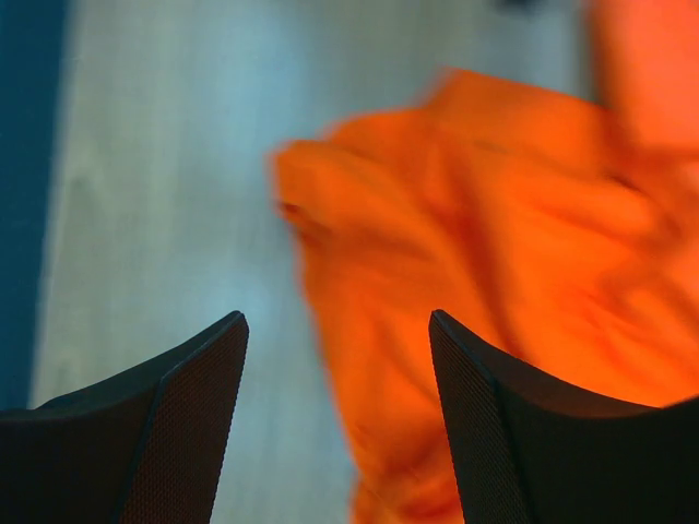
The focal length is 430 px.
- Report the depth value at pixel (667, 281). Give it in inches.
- 9.1 inches
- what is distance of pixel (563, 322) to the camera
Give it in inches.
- 9.1 inches
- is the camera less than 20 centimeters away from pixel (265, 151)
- no
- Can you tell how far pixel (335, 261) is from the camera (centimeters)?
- 23.4 centimeters
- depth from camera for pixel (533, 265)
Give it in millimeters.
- 226 millimeters
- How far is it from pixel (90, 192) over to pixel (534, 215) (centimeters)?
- 24.2 centimeters
